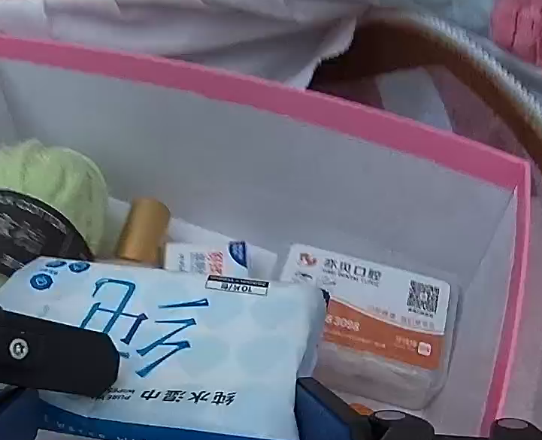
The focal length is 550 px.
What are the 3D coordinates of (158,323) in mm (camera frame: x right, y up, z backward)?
(-31, -28, -149)

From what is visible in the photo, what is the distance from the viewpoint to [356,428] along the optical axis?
0.100 meters

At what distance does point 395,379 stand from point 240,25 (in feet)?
0.642

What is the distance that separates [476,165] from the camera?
21.0cm

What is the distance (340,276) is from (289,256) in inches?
1.03

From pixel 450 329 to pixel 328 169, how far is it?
0.292 feet

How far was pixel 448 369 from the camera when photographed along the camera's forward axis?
0.227m

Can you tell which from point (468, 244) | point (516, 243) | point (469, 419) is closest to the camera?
point (469, 419)

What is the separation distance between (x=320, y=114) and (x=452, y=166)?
57 millimetres

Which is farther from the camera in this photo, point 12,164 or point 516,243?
point 12,164

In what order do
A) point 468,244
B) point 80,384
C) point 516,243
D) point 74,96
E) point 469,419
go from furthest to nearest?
point 74,96
point 468,244
point 516,243
point 469,419
point 80,384

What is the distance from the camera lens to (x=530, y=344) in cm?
24.1

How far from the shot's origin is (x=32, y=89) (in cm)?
28.0

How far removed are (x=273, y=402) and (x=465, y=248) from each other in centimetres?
14.4

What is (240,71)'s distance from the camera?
33.3 centimetres

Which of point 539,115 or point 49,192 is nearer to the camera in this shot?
point 539,115

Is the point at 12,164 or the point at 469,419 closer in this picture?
the point at 469,419

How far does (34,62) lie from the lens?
0.265 m

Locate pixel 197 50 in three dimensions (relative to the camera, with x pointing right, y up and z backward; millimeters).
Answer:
(-41, 102, -323)

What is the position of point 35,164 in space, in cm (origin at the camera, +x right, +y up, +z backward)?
(-10.9, 2.7, -24.4)

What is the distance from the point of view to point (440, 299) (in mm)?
246

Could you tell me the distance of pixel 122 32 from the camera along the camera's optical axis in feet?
1.013

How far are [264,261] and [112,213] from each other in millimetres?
92
